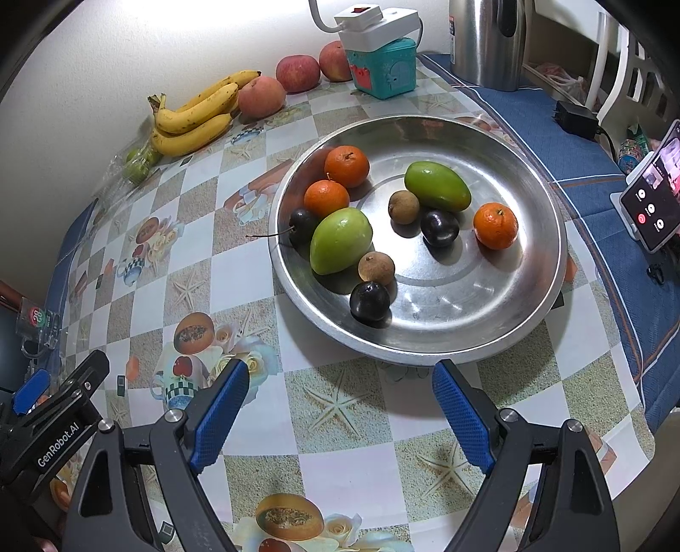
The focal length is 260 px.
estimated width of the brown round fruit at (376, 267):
25 millimetres
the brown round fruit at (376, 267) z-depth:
171 millimetres
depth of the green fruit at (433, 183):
178 millimetres
